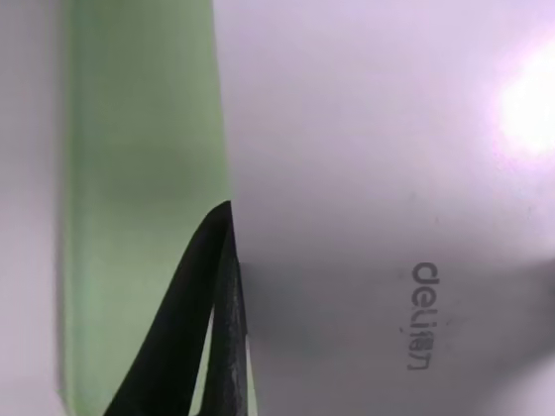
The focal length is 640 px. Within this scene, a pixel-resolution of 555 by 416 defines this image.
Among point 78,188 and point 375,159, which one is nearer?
point 375,159

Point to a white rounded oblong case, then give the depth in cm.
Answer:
(414, 179), 11.4 cm

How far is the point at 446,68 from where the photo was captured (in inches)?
4.17

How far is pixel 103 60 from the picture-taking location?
11.54 inches

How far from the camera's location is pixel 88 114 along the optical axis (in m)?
0.292

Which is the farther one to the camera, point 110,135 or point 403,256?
point 110,135

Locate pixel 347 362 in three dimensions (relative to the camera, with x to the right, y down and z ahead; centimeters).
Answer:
(1.5, 3.2, 13.0)

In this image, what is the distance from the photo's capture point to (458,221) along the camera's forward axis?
11.6cm

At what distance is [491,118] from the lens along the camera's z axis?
0.108m

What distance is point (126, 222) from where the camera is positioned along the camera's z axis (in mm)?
293

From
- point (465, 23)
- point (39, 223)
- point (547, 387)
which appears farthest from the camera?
point (39, 223)

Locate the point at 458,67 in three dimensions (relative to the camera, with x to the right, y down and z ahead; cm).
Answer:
(3.1, -2.4, 10.6)

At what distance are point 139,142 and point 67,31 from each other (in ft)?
0.183

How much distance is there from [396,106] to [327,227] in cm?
2.6

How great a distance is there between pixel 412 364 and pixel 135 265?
0.612 feet

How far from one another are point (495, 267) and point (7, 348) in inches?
9.29

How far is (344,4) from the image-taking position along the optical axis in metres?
0.104

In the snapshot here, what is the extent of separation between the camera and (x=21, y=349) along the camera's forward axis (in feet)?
0.948
